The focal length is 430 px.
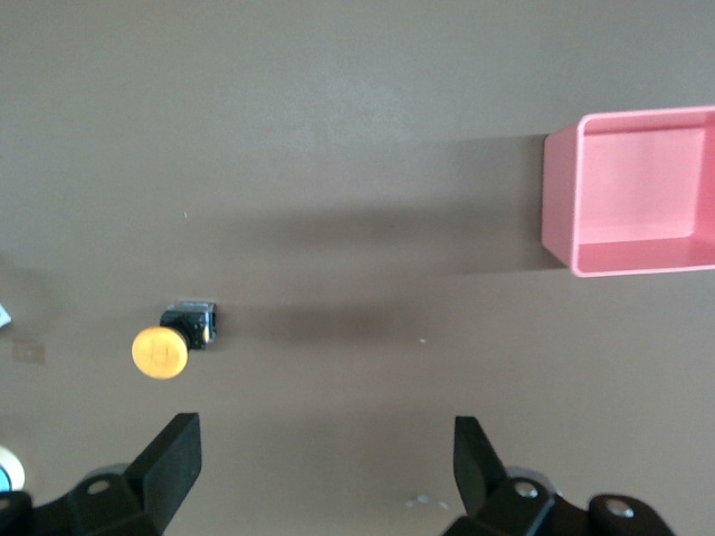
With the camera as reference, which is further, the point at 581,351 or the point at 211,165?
the point at 581,351

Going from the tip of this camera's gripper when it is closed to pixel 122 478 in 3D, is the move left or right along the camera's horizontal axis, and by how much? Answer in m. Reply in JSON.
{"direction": "left", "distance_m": 0.050}

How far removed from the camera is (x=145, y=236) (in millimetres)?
362

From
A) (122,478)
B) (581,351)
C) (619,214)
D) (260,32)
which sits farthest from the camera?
(581,351)

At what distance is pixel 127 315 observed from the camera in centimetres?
37.8

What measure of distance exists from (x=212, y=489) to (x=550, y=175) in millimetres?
421

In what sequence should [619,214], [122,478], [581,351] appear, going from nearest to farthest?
1. [122,478]
2. [619,214]
3. [581,351]

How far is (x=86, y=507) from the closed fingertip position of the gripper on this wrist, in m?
0.085

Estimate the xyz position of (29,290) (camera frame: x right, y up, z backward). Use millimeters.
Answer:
(-287, -18, -372)

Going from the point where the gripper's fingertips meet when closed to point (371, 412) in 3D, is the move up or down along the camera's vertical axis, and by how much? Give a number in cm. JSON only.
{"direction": "down", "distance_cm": 7.3}

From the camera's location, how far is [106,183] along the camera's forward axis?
0.352 meters

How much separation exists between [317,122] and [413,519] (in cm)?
38.9

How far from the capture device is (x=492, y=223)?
36.2 centimetres

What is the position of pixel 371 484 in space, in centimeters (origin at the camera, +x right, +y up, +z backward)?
(1.1, -21.0, -42.1)

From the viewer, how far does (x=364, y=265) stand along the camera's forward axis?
0.370 meters

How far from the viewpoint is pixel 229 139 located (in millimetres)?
345

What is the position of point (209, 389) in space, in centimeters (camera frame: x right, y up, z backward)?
(-13.9, -11.0, -39.6)

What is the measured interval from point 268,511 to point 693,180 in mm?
489

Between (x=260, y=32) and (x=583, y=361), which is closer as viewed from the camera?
(x=260, y=32)

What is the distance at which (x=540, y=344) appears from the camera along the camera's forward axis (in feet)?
1.272

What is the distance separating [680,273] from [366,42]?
33.0 centimetres

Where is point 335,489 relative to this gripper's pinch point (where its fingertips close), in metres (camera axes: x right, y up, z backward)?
(-0.013, -0.156, -0.258)

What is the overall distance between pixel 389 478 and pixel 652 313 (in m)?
0.287

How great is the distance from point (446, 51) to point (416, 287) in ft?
0.621

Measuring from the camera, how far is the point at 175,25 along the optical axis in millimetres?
325

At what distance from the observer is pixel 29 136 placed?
0.343 meters

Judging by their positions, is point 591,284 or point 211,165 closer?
point 211,165
